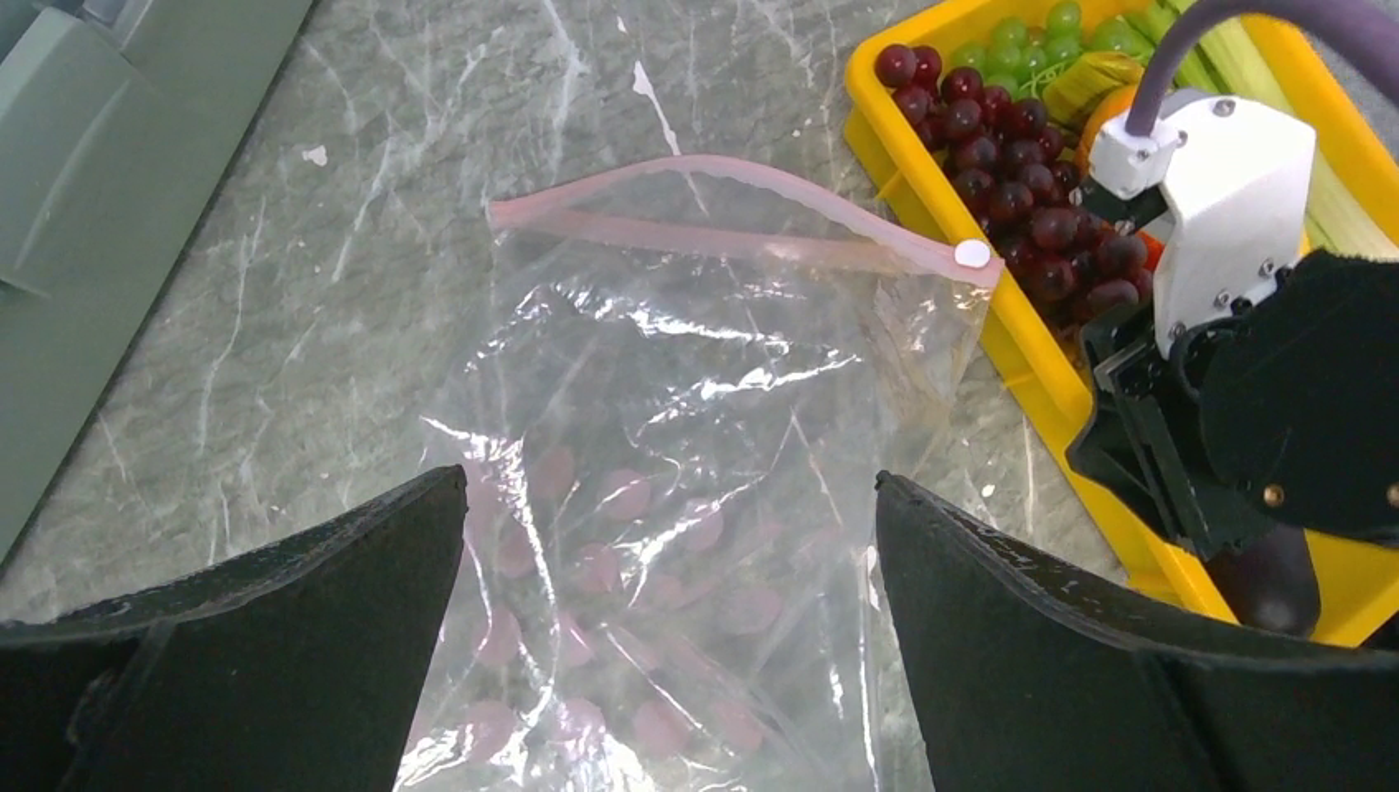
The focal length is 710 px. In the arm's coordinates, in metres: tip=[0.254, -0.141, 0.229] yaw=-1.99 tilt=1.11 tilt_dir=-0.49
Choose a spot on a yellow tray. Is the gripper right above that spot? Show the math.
Yellow tray: at (1356, 568)
Where the gripper would land: (621, 524)
Gap right in the picture ≈ 0.372 m
Gap up in the picture ≈ -0.017 m
Picture right, in the arm's axes = (cos(yaw), sin(yaw)) = (cos(-1.99), sin(-1.99)) = (-0.407, -0.913)
Picture up, in the arm's axes = (-sin(yaw), cos(yaw)) = (0.913, -0.407)
Move = gap right * picture right + gap up * picture up = 0.372 * (-0.407, -0.913) + (-0.017) * (0.913, -0.407) = (-0.167, -0.333) m
New position = tip + move = (0.254, -0.141) + (-0.167, -0.333) = (0.087, -0.474) m
Distance to move = sqrt((-0.167)^2 + (-0.333)^2) = 0.373 m
Lined up (within 0.02 m)? 0.373 >= 0.02, so no
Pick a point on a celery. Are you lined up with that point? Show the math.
Celery: at (1343, 230)
Where the gripper would land: (621, 524)
Gap right in the picture ≈ 0.388 m
Gap up in the picture ≈ 0.165 m
Picture right, in the arm's axes = (cos(yaw), sin(yaw)) = (cos(-1.99), sin(-1.99)) = (-0.407, -0.913)
Picture up, in the arm's axes = (-sin(yaw), cos(yaw)) = (0.913, -0.407)
Move = gap right * picture right + gap up * picture up = 0.388 * (-0.407, -0.913) + 0.165 * (0.913, -0.407) = (-0.007, -0.421) m
New position = tip + move = (0.254, -0.141) + (-0.007, -0.421) = (0.247, -0.562) m
Distance to move = sqrt((-0.007)^2 + (-0.421)^2) = 0.421 m
Lined up (within 0.02 m)? 0.421 >= 0.02, so no
